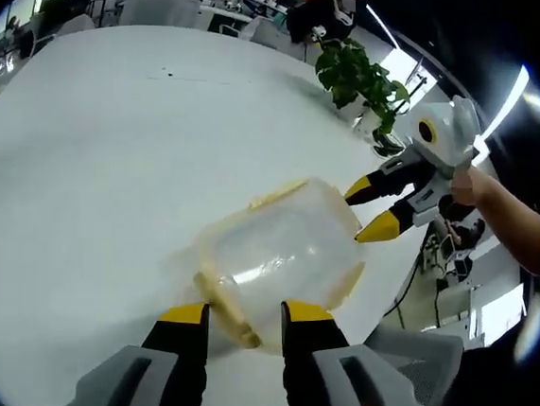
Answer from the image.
Prompt: How much greater is the camera distance to the table at (99, 169) than to the latches at (227, 316)? Tell me briefly.
Response: Roughly 6.2 cm farther from the camera.

Prompt: From this vantage point, how far off is the spot at (329, 117)? Answer in a sentence.
Response: The depth is 58.6 cm.

Prompt: what is distance between the table at (99, 169) and the spot at (252, 88)
Tell me briefly.
Response: Roughly 39.5 cm in a straight line.

Prompt: Guess how far the spot at (252, 88) is from the lens. Tell me briefly.
Response: 43.6 cm from the camera.

Prompt: the depth at the spot at (359, 147)? Answer in a sentence.
Response: The camera is 59.1 cm from the spot at (359, 147).

Prompt: Quick one: depth of the spot at (319, 132)? Tell me briefly.
Response: Depth: 47.2 cm.

